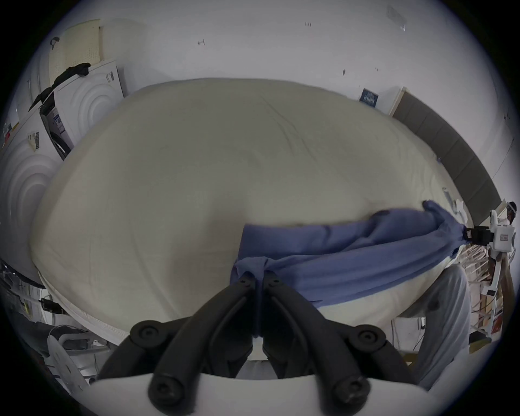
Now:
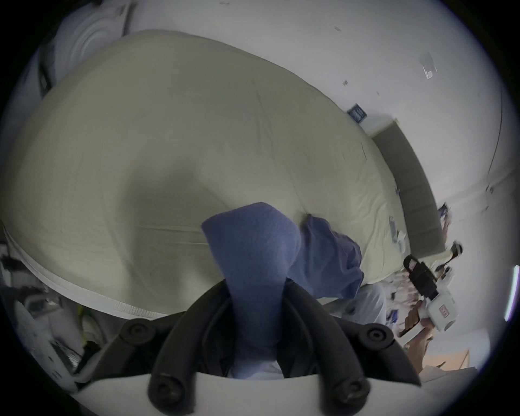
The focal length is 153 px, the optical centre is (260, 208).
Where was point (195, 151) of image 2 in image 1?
[226, 166]
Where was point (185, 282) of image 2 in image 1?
hidden
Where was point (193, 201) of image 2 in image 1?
[235, 216]
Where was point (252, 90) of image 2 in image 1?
[265, 103]
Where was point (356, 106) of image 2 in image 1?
[364, 90]
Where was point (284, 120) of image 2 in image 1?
[307, 120]
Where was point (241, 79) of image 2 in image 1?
[250, 98]
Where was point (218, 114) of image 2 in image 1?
[239, 129]
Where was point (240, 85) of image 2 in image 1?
[251, 102]
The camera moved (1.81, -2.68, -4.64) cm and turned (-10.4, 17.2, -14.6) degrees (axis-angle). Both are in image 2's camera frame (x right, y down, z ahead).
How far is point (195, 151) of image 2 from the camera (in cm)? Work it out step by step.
In image 1: (226, 166)
Lens distortion: too large to triangulate
Depth by eye ≈ 24.1 cm
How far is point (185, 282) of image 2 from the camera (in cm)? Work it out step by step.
In image 1: hidden, so can't triangulate
Depth by eye ≈ 17.7 cm
